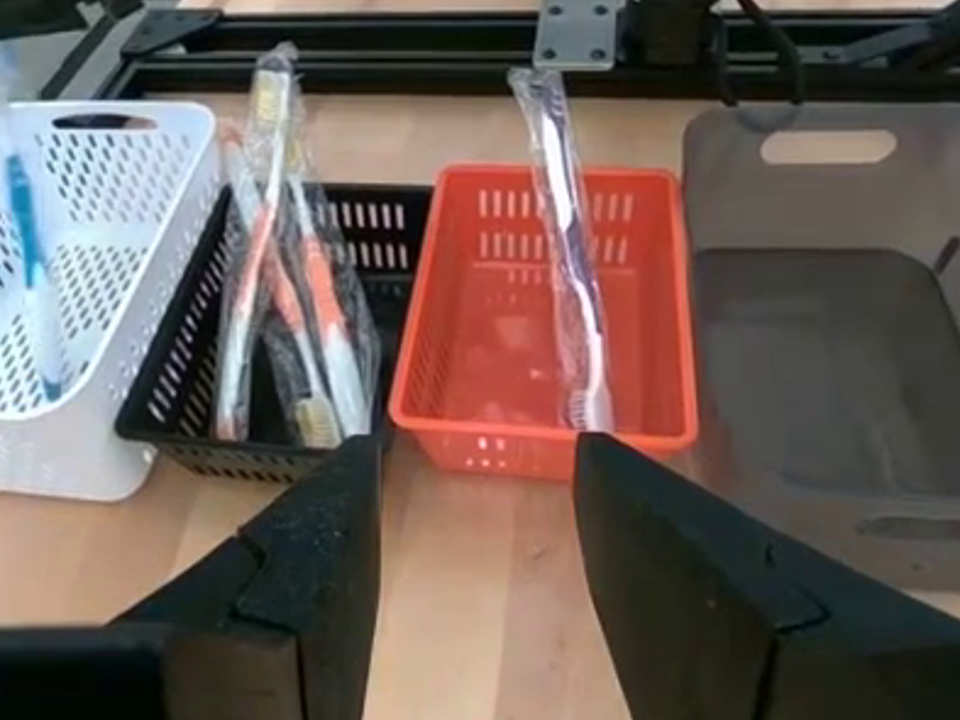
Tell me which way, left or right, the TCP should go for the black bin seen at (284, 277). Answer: left
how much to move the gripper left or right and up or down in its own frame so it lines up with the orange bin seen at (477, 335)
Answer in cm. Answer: right 2.7 cm / down 8.4 cm
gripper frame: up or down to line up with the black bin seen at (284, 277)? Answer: down
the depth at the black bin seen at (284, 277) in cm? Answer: approximately 37.2 cm
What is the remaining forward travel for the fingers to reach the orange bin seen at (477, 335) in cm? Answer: approximately 26.9 cm
